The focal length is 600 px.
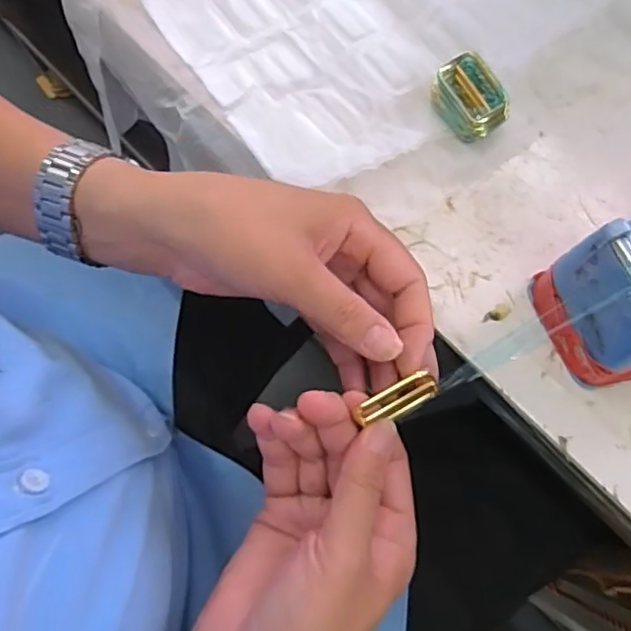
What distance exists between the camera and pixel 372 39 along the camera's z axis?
395mm

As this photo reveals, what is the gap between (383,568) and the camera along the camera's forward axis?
29.5cm

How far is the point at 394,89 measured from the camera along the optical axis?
1.262 feet

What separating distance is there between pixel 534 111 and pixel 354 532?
11.43 inches

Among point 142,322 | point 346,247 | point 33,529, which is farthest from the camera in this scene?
point 142,322

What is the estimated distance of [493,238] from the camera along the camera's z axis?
0.37 m

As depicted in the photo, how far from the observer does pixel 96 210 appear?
0.30m

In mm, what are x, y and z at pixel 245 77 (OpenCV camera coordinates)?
(-47, -161, 401)

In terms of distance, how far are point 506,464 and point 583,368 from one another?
17.1cm

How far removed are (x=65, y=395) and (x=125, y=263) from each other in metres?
0.07

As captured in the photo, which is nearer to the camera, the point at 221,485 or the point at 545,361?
the point at 545,361

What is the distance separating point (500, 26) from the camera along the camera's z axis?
395 millimetres

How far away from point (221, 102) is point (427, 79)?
0.14m

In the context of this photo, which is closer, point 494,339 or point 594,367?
point 594,367

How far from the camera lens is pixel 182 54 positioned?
1.339ft

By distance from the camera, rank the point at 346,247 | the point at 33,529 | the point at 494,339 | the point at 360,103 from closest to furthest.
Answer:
the point at 33,529
the point at 346,247
the point at 494,339
the point at 360,103

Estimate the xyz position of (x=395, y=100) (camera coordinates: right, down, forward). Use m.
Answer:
(0.053, -0.142, 0.384)

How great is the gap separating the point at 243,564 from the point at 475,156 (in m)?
0.27

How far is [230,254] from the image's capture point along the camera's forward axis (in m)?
0.29

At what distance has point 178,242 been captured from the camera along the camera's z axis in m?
0.29

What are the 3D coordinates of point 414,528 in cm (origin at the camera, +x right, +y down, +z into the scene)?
(5.1, 10.5, 31.2)

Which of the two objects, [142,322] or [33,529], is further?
[142,322]

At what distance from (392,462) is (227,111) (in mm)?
241
